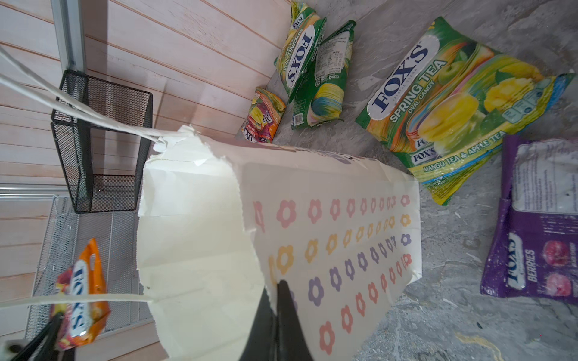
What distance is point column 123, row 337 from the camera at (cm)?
56.7

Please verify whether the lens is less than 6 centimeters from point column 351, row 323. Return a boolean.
False

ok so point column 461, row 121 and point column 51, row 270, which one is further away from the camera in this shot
point column 51, row 270

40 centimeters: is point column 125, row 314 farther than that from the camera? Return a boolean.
True

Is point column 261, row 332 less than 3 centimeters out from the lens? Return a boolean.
False

